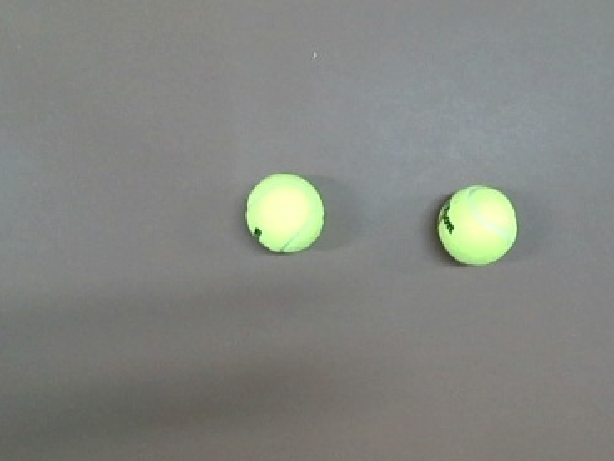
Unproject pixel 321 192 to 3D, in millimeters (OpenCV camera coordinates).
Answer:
(14, -34, 593)

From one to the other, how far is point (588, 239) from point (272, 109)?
0.31 metres

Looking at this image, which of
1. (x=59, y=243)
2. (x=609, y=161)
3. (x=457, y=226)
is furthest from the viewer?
(x=59, y=243)

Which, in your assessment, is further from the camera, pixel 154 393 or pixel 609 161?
pixel 154 393

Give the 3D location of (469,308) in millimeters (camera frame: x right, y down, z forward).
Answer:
(152, 72, 589)

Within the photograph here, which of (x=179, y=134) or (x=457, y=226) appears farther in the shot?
(x=179, y=134)

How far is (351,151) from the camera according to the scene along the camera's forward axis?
59.0 cm

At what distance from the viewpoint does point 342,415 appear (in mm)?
602

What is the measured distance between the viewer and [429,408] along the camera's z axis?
59.7cm

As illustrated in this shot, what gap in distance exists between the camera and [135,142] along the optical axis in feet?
1.97

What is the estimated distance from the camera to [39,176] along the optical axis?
60.8 cm

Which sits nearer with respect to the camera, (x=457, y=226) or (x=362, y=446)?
(x=457, y=226)

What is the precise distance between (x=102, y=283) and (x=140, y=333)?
58 mm

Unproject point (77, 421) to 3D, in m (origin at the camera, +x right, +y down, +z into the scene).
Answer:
(-0.217, 0.181, 0.618)

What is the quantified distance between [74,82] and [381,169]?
0.935 feet

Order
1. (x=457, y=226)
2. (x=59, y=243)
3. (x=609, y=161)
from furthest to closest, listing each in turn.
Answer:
(x=59, y=243), (x=609, y=161), (x=457, y=226)

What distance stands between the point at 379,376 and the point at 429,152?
21.2 cm

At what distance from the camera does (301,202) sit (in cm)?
53.9

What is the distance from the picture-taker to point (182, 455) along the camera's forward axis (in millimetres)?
613

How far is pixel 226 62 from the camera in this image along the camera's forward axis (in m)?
0.59

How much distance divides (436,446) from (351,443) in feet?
0.27

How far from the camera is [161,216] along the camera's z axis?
1.979ft

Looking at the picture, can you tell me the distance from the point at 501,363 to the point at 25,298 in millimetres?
447
